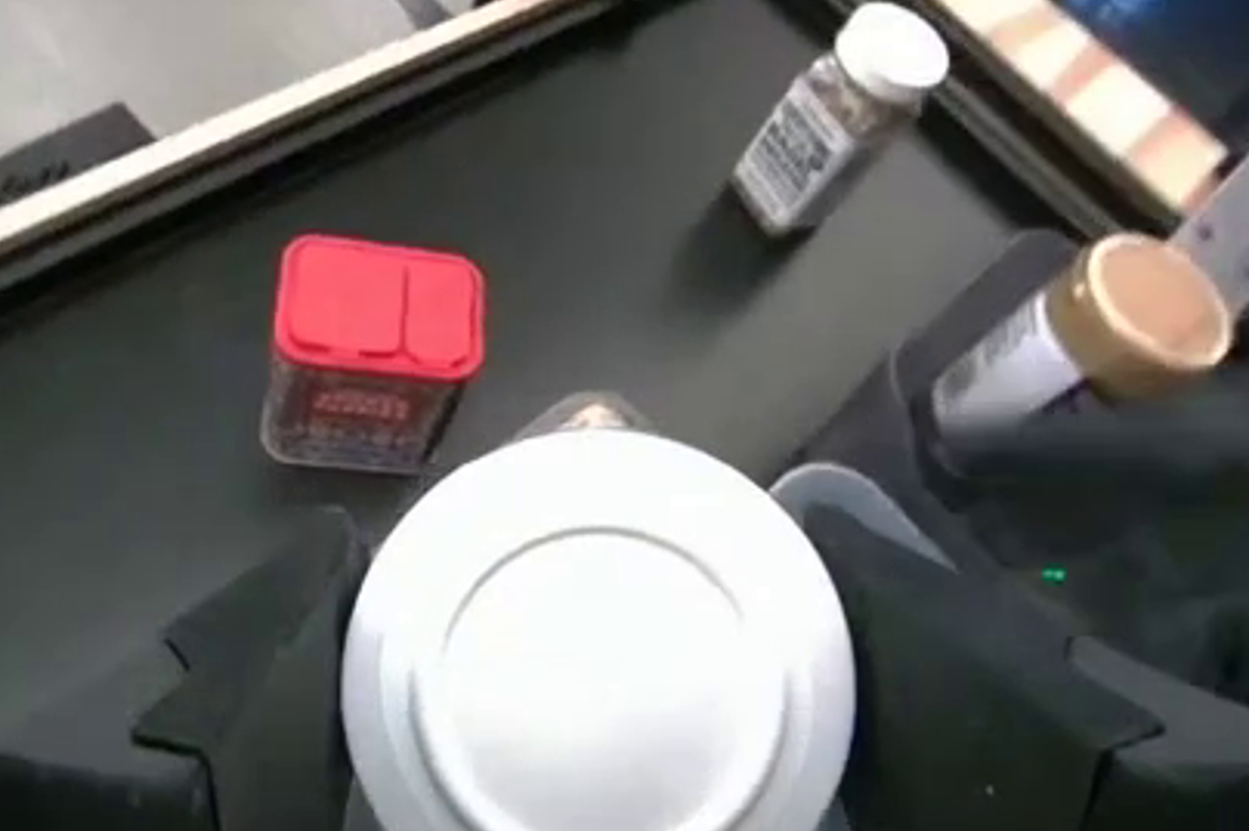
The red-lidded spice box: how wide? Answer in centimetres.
6.4
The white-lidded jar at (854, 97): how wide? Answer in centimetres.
4.5
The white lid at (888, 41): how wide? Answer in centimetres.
4.5
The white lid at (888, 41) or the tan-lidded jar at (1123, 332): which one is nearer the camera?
tan-lidded jar
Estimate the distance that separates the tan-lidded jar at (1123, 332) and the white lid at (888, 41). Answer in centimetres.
15.2
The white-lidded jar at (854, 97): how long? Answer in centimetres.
11.1
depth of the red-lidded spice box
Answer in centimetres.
32.1
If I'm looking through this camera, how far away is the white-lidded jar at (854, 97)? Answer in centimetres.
42.1
